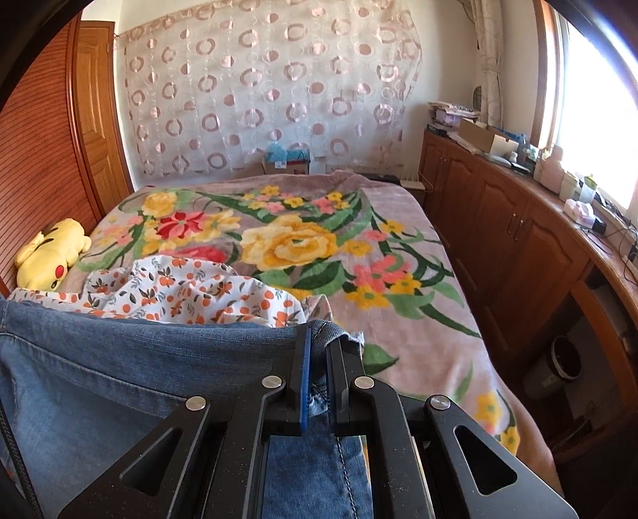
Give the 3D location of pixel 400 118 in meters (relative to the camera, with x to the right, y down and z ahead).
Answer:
(0.589, -1.126, 1.490)

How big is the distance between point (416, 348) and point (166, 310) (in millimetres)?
579

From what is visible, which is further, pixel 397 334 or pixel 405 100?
pixel 405 100

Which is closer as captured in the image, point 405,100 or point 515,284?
point 515,284

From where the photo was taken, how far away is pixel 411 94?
4.479 feet

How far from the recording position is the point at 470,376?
1.366 ft

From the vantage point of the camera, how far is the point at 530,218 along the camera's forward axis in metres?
0.772

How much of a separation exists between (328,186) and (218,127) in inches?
42.23

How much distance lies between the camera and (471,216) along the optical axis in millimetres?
1176

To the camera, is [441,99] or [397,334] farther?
[441,99]

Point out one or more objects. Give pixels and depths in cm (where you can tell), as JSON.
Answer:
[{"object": "floral blanket", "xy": [303, 239], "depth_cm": 75.5}, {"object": "pants", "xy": [120, 379]}]

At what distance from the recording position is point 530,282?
79.1cm

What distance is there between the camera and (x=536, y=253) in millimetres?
758

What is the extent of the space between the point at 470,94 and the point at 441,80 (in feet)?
0.884

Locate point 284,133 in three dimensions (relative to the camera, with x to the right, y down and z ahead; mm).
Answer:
(-233, -996, 1566)

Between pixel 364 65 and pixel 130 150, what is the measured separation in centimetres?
188.7

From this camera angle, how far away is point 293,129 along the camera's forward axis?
5.092 feet

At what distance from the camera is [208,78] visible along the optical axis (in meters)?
1.205
